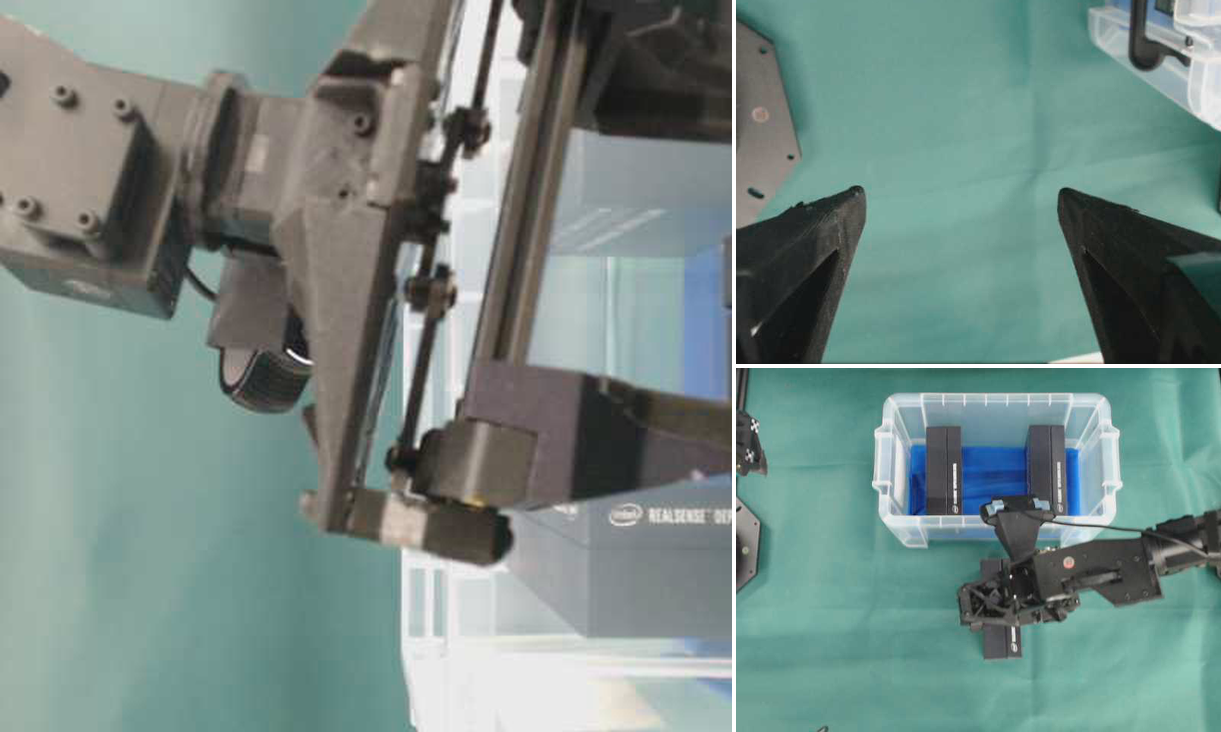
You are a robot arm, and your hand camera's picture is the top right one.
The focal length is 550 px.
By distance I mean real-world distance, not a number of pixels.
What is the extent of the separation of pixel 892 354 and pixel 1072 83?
30.5cm

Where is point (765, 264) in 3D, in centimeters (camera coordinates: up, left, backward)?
(-1.5, 3.9, -9.9)

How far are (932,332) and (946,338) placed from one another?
1.7 cm

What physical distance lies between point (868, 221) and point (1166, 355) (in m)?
0.377

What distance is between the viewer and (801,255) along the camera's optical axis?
0.376 ft

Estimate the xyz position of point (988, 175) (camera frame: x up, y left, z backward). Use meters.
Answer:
(0.005, -0.009, -0.459)

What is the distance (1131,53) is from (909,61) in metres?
0.159

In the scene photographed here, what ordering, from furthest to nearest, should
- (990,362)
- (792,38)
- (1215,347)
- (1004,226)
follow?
(990,362)
(1004,226)
(792,38)
(1215,347)

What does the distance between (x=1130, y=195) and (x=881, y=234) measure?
226mm

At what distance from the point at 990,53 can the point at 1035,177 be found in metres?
0.117

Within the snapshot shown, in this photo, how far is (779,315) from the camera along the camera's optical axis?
0.426 feet

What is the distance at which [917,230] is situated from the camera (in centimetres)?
46.9

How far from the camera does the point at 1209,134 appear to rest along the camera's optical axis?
49.2 cm

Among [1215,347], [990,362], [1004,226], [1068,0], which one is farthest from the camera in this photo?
[990,362]

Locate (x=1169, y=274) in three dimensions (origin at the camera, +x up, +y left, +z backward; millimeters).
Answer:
(-16, -33, -96)

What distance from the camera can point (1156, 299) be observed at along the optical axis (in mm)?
101

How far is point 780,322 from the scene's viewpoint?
0.129 metres

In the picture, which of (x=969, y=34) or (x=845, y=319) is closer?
(x=969, y=34)

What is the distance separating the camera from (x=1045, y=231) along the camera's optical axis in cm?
50.0

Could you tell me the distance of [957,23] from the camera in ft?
1.295

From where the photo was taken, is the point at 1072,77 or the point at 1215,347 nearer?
the point at 1215,347

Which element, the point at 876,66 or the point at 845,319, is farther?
the point at 845,319

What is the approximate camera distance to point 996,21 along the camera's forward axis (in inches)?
15.78
